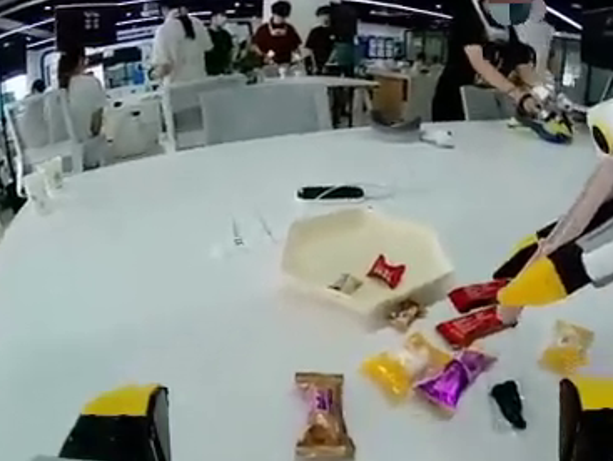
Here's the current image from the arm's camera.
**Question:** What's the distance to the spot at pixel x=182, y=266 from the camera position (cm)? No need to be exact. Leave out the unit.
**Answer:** 46

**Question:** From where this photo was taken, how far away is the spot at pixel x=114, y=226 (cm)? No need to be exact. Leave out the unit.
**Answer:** 57

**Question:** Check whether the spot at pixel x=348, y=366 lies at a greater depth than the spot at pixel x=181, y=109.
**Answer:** no

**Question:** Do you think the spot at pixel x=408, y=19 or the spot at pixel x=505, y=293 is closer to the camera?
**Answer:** spot at pixel x=505, y=293

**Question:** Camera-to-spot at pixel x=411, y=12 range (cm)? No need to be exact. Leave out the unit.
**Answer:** 522

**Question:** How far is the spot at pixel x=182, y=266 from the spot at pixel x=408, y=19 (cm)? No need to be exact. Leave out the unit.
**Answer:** 641

